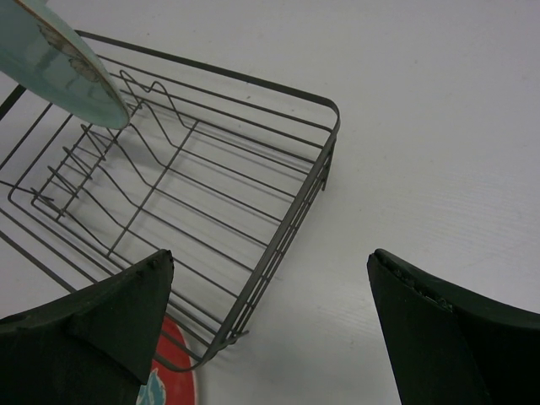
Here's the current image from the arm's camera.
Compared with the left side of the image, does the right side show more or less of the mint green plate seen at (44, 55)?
Less
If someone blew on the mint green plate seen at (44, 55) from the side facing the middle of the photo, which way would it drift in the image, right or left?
Left
